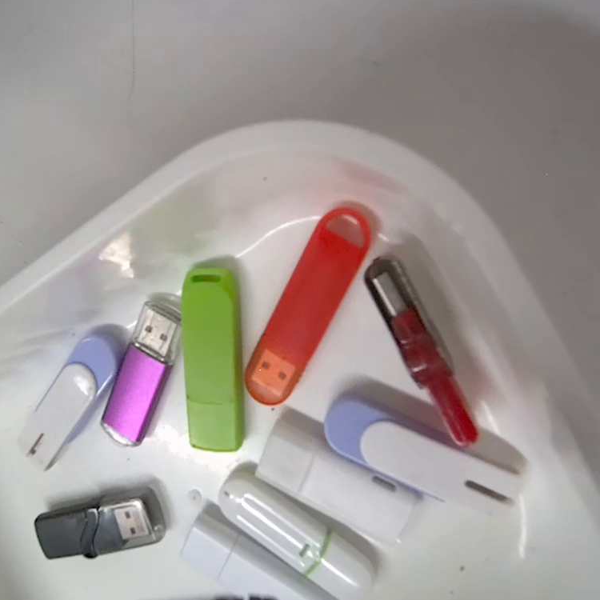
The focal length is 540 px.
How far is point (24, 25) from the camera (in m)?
0.19
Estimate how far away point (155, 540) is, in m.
0.21
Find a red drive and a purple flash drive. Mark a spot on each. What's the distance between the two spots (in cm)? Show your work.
Red drive: at (327, 269), depth ≈ 16.2 cm
Purple flash drive: at (151, 352), depth ≈ 19.1 cm
Gap across the image ≈ 6.2 cm
Depth gap = 19.1 - 16.2 = 2.9 cm
Total distance = sqrt(gap across the image^2 + depth gap^2) = sqrt(6.2^2 + 2.9^2) = 6.8 cm
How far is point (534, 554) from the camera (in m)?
0.17
